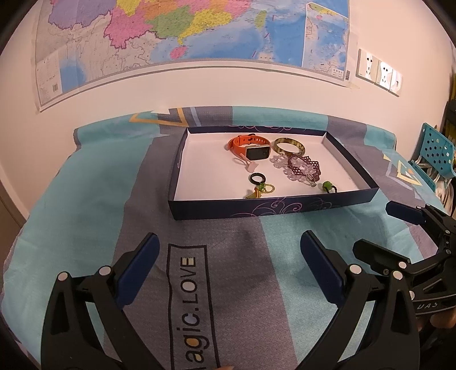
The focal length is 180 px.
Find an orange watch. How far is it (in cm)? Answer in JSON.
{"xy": [262, 150], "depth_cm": 27.4}
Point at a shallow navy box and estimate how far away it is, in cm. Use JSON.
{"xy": [209, 185], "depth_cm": 23.4}
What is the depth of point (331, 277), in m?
0.066
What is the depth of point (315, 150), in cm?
32.3
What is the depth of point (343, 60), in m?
0.294
